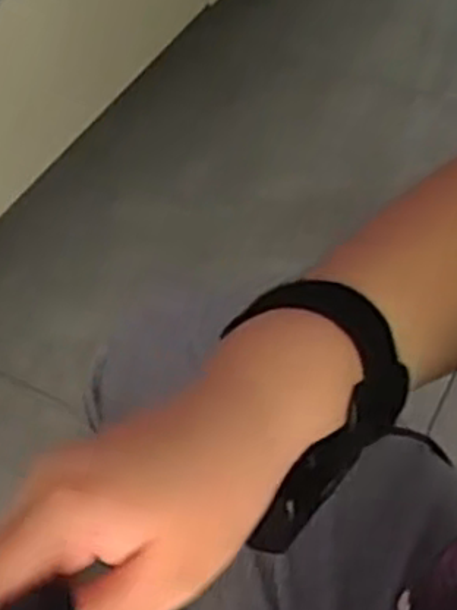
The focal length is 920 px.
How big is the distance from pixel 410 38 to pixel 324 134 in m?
0.193

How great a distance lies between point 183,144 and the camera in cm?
141.2

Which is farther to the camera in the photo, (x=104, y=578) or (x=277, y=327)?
(x=277, y=327)

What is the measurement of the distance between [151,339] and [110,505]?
1.173 ft

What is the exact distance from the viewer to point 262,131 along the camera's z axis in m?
1.437

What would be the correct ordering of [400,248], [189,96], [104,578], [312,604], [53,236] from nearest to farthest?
[104,578]
[400,248]
[312,604]
[53,236]
[189,96]

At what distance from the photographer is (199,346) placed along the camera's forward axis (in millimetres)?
631

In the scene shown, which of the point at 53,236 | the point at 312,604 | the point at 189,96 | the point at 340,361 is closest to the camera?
the point at 340,361

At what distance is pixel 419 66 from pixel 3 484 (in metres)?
0.954

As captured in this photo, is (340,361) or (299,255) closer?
(340,361)

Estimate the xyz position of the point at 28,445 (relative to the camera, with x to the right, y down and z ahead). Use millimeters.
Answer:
(-234, 164, 1049)

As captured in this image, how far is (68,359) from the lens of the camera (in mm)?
1134

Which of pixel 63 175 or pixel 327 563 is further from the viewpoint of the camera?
pixel 63 175

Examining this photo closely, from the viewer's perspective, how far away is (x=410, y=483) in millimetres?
576

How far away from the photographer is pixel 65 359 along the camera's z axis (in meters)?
1.130

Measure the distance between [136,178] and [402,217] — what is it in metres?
1.001

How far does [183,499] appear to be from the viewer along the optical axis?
0.948 ft

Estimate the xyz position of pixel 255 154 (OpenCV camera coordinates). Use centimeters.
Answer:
(3.9, -22.9, 143.4)

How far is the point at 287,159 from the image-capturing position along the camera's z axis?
1.477 meters

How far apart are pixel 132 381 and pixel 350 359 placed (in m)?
0.318

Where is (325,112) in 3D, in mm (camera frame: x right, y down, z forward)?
(146, -294, 1456)

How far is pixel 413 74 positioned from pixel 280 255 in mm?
472

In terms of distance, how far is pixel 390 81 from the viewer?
4.912 ft
